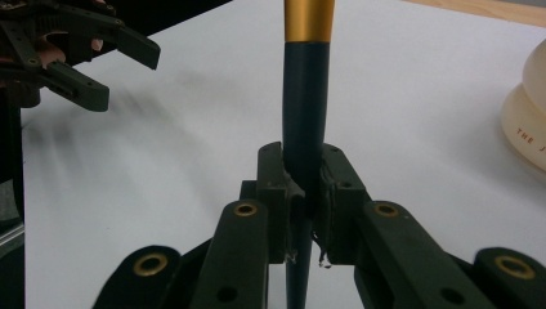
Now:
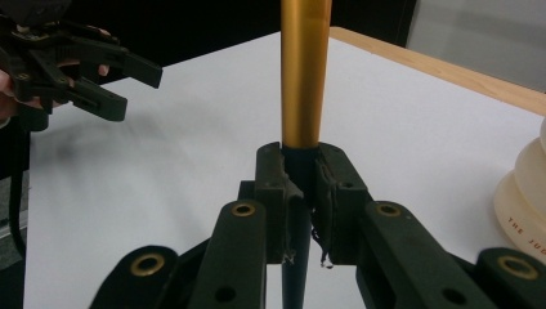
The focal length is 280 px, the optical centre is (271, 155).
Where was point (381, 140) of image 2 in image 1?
[378, 77]
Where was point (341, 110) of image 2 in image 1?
[335, 53]
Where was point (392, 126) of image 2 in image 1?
[389, 62]
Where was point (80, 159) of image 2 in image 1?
[76, 133]
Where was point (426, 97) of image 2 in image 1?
[425, 28]
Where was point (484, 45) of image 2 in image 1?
out of view
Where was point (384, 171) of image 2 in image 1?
[382, 106]
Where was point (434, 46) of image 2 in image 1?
out of view
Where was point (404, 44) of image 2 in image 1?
out of view
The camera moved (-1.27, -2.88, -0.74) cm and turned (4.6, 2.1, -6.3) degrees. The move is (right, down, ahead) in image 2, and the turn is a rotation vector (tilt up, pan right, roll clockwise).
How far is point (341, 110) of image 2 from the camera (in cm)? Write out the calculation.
Match in image 1: (335, 53)
Lens distortion: small
Corrected for the turn = (335, 53) rotated by (-4.6, -2.1, 6.3) degrees = (332, 85)
Shift in y = 85 - 110 = -25 px
Pixels from centre = 85 - 155 = -70 px
Depth = (focal length * move down - pixels from centre * move ahead) / shift = (280 * (-2.88) - (-70) * (-0.74)) / (-25) = (-806.4 - 51.8) / (-25) = -858.2 / (-25) = 34.3 cm
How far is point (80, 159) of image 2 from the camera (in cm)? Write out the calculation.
Match in image 1: (76, 133)
Lens distortion: small
Corrected for the turn = (76, 133) rotated by (-4.6, -2.1, 6.3) degrees = (64, 133)
Shift in y = 133 - 159 = -26 px
Pixels from centre = 133 - 155 = -22 px
Depth = (focal length * move down - pixels from centre * move ahead) / shift = (280 * (-2.88) - (-22) * (-0.74)) / (-26) = (-806.4 - 16.28) / (-26) = -822.68 / (-26) = 31.6 cm
